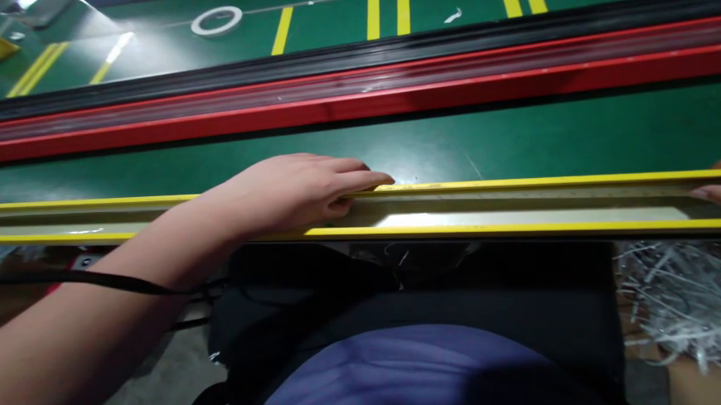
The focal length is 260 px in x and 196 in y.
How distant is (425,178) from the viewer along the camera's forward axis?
30.3 centimetres

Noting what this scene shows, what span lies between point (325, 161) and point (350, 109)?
0.462ft

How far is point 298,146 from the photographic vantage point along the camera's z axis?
0.379 m

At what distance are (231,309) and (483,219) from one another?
46.2 cm

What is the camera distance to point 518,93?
0.272 m

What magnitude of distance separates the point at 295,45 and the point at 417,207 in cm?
44.6

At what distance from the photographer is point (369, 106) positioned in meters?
0.318

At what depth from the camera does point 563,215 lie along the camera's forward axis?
9.34 inches

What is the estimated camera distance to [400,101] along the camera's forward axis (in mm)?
304

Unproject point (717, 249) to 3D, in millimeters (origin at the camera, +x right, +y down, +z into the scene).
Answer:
(967, 170, 569)

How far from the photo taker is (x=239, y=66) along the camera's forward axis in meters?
0.388

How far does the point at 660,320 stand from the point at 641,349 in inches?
4.16

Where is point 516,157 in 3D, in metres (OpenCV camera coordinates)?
(0.187, -0.072, 0.284)

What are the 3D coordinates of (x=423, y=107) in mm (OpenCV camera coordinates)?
(79, -156, 305)

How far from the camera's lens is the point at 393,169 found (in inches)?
12.72

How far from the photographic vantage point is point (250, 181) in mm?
222
